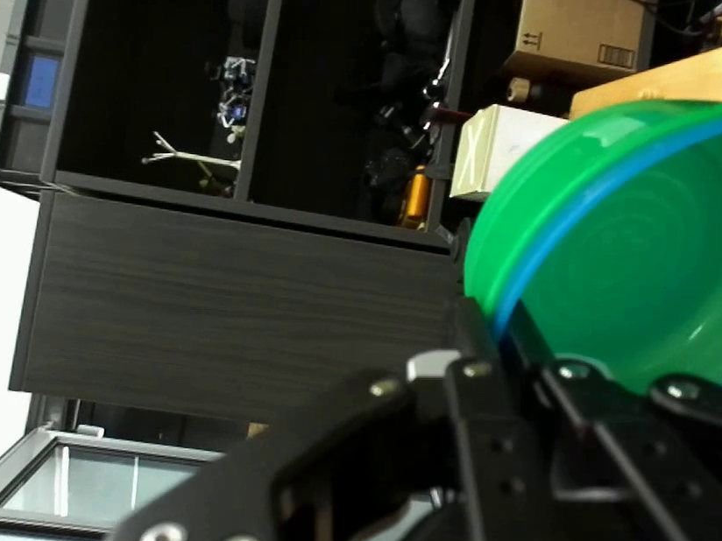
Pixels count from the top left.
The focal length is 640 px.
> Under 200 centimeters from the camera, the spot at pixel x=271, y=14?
Yes.
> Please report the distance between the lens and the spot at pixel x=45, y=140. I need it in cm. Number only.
122.6
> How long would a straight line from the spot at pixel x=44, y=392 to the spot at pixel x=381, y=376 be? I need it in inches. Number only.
49.0
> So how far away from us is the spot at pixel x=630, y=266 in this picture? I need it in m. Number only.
0.214
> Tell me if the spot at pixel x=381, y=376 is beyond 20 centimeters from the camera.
No.
